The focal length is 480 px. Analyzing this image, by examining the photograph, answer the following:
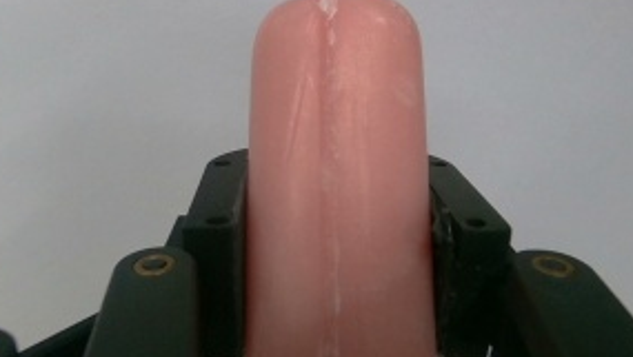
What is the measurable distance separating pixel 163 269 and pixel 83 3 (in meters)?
0.138

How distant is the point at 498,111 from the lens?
17.8 cm

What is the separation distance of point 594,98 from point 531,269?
13.7 centimetres

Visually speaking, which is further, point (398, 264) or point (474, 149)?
point (474, 149)

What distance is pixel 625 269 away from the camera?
0.168 m

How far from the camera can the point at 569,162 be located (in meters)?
0.176

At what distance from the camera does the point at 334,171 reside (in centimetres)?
7.6

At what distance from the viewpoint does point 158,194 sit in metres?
0.156

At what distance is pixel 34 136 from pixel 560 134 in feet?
0.602

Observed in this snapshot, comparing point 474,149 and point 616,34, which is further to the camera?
point 616,34

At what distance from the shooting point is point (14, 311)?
140 millimetres

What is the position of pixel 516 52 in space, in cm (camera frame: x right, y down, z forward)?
(7.5, -4.7, 18.6)

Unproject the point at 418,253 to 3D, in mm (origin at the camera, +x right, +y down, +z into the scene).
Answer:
(17, 13, 80)

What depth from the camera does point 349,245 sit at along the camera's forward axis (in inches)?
2.96

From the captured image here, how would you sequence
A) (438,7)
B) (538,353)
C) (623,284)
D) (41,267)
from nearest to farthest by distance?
(538,353) < (41,267) < (623,284) < (438,7)

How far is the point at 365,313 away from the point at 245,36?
129 millimetres

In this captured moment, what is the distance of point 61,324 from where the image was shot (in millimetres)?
141

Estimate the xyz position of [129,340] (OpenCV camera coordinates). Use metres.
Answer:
(-0.023, 0.020, 0.058)

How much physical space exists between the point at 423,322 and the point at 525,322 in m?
0.016

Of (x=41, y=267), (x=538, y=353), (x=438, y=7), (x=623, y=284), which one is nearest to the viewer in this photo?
(x=538, y=353)

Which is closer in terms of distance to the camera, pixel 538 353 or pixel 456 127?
pixel 538 353

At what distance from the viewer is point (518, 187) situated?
17.1 cm

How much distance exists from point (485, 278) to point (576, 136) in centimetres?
12.6
